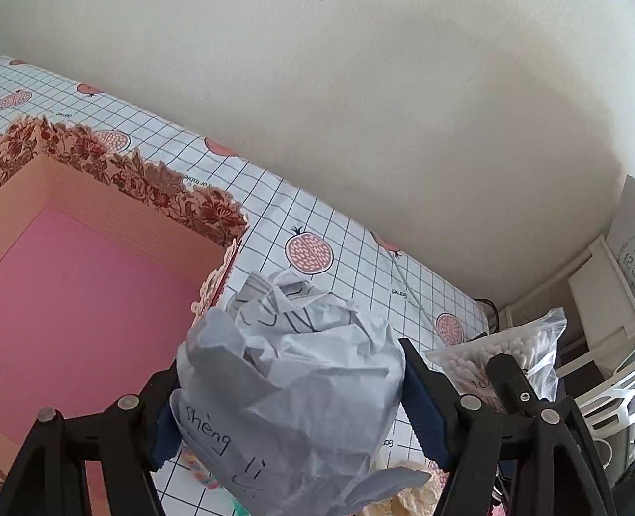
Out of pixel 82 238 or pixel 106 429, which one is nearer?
pixel 106 429

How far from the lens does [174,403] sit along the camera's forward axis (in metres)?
0.076

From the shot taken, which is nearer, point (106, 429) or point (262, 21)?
point (106, 429)

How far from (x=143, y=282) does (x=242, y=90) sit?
1.087 ft

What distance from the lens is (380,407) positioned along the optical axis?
77 millimetres

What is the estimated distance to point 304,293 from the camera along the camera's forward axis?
10.2cm

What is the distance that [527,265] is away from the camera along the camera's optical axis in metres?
0.504

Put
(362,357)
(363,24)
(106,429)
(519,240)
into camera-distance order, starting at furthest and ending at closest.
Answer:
1. (519,240)
2. (363,24)
3. (362,357)
4. (106,429)

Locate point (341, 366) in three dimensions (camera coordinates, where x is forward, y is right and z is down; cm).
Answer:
(8.0, 0.7, 3.0)

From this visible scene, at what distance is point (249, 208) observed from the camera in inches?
14.57

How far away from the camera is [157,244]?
238 mm

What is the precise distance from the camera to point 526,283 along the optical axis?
532 millimetres

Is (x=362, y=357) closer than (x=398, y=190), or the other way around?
(x=362, y=357)

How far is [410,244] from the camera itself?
0.546 metres

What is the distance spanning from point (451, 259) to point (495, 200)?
0.152 m

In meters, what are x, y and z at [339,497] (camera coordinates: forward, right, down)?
(0.067, 0.008, 0.069)

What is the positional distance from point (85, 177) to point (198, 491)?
0.917ft

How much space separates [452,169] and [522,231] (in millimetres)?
189

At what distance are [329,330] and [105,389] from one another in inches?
8.18

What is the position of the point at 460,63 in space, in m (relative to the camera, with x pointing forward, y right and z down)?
(0.313, 0.199, -0.264)

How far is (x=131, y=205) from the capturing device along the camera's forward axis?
0.700ft

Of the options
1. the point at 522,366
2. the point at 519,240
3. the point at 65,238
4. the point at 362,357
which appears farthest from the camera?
the point at 519,240

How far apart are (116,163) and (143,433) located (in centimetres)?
20.4
